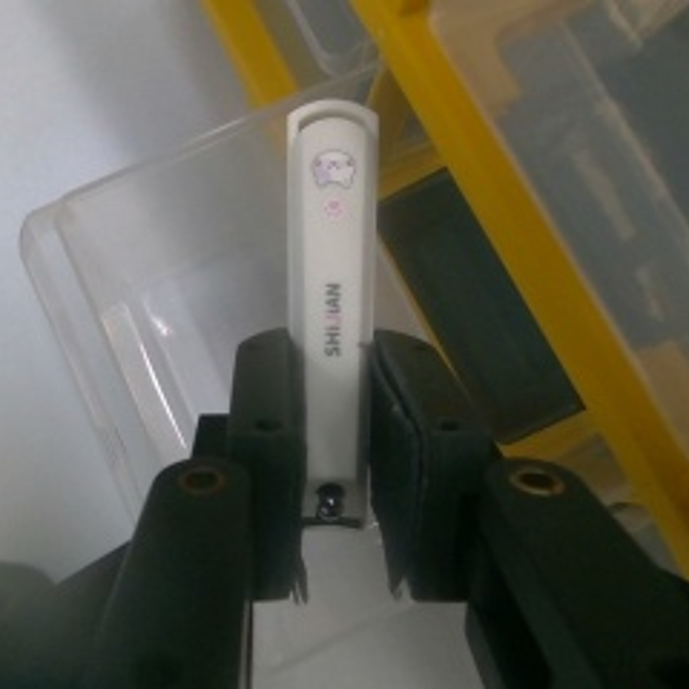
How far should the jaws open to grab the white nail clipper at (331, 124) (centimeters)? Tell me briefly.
To fit around the white nail clipper at (331, 124), the fingers should spread 1.1cm.

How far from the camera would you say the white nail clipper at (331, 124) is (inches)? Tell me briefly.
In this image, the depth of the white nail clipper at (331, 124) is roughly 3.4in.

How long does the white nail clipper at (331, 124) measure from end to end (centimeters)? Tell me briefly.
The longest side of the white nail clipper at (331, 124) is approximately 5.9cm.

